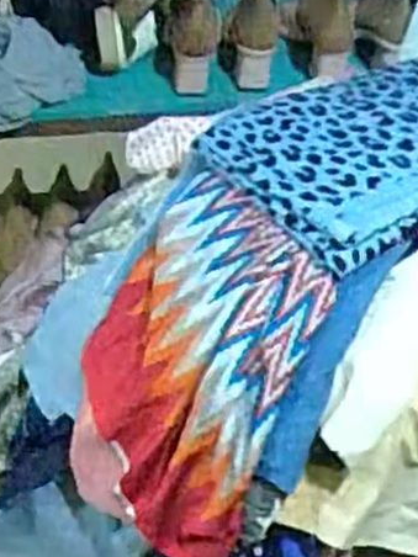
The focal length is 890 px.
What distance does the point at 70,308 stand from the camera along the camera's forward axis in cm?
114.1

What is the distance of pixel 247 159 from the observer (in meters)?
1.037

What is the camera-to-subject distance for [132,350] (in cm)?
104.2

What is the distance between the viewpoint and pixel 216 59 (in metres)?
1.303

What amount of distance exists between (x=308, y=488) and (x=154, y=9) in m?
0.733

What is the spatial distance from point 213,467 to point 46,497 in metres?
0.259

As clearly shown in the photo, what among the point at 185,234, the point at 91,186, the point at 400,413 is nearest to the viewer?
the point at 400,413

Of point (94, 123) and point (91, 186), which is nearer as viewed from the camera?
point (94, 123)

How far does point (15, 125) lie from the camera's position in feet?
3.967

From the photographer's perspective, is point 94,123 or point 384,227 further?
point 94,123

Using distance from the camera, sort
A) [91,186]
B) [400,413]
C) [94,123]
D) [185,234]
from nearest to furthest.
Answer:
[400,413] → [185,234] → [94,123] → [91,186]

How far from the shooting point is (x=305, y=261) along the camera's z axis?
95.0cm

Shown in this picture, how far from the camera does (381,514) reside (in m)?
0.994

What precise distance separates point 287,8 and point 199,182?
1.417ft

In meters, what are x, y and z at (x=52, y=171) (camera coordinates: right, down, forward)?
(-0.296, -0.202, 1.663)

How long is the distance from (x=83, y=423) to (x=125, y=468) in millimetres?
89

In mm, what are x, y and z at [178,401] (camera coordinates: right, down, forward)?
(-34, 133, 956)

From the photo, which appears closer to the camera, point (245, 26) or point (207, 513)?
point (207, 513)

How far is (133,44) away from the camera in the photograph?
1.295 m

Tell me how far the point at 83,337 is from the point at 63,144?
0.601 m

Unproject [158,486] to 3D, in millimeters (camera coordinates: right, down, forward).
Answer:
(-57, 236, 999)

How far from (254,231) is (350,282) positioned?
0.400ft

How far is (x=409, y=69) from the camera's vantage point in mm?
1193
